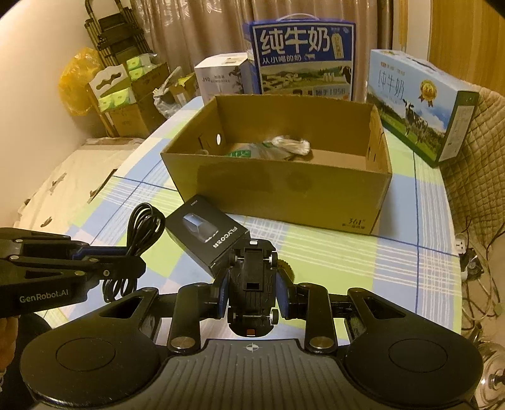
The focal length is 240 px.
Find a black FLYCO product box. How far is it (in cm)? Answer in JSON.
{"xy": [204, 231], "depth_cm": 34.2}
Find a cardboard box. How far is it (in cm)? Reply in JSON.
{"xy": [337, 188], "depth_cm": 29.0}
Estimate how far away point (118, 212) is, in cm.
46.2
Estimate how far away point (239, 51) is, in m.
1.362
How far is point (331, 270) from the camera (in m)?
0.322
